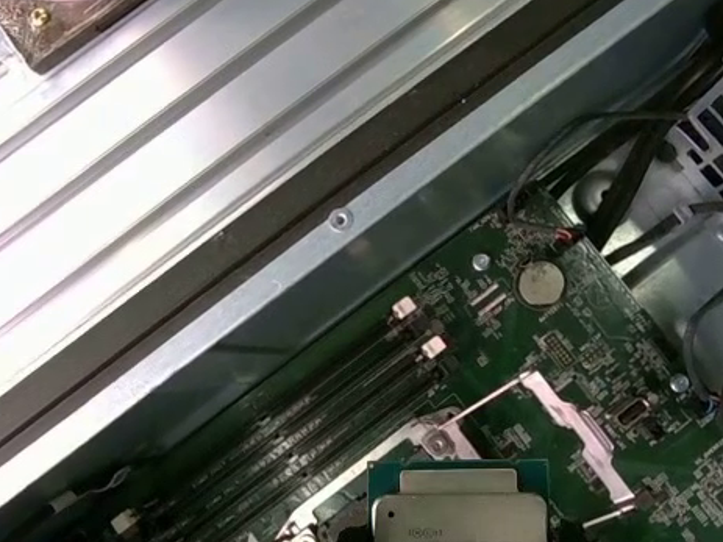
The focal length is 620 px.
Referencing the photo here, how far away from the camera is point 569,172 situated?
0.944ft

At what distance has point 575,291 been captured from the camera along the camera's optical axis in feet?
0.878

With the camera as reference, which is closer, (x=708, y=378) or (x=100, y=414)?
(x=100, y=414)

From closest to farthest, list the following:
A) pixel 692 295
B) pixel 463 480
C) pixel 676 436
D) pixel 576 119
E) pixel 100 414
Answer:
pixel 100 414
pixel 463 480
pixel 576 119
pixel 676 436
pixel 692 295

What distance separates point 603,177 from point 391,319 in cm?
12.3

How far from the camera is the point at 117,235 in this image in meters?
0.314

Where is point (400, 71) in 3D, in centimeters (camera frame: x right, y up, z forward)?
(2.0, 9.8, 30.7)

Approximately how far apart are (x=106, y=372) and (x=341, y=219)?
0.058 meters

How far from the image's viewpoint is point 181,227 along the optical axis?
311 millimetres

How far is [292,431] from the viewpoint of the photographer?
0.273m

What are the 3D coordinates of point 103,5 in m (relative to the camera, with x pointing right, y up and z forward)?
(-0.130, 0.134, 0.325)

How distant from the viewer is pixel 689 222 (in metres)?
0.279

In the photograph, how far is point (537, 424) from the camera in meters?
0.262

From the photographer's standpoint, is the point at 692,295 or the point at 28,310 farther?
the point at 28,310

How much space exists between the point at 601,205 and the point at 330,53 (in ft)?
0.499

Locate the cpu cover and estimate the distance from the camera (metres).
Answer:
[589,441], 0.212 metres

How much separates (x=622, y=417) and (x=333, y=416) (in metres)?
0.122

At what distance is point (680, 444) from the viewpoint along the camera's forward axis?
0.830ft
